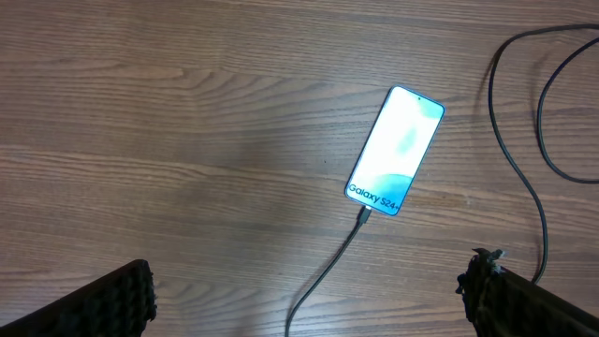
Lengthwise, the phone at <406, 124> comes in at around 15.7 centimeters.
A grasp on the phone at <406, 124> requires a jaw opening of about 7.5 centimeters.
